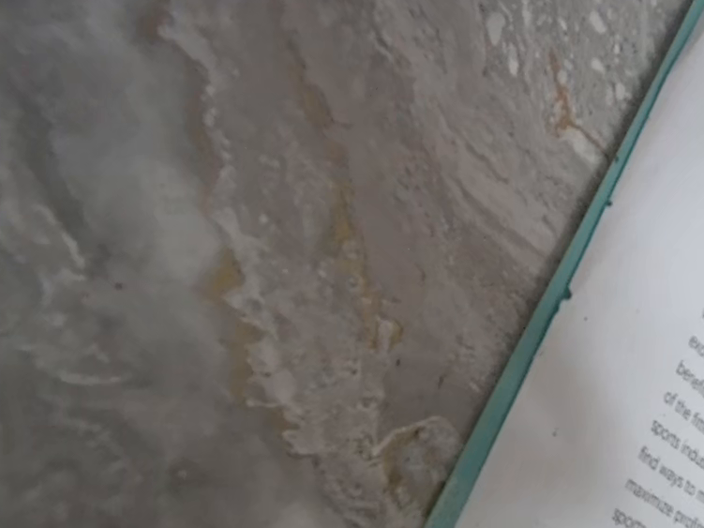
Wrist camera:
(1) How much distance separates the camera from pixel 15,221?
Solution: 9.4 centimetres
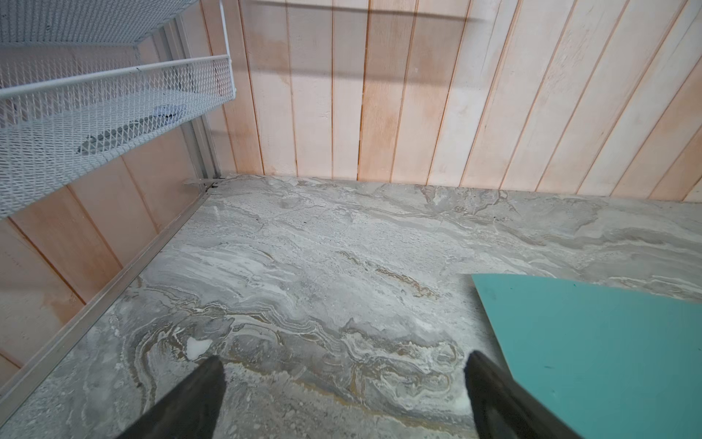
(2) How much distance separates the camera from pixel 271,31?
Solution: 36.8 centimetres
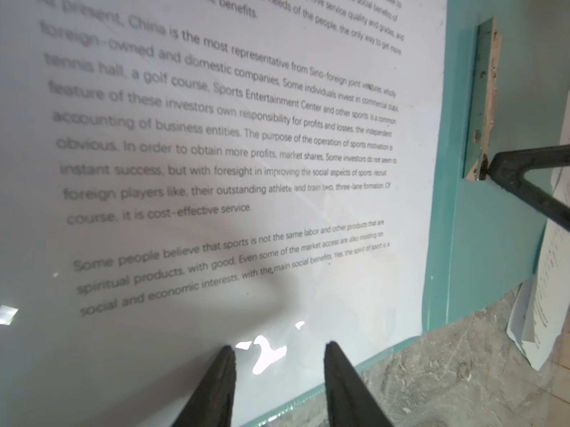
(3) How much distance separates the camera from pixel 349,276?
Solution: 12.8 centimetres
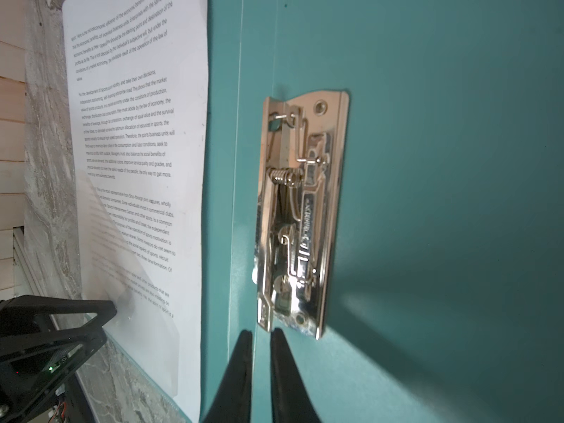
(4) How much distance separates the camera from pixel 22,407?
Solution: 14.9 centimetres
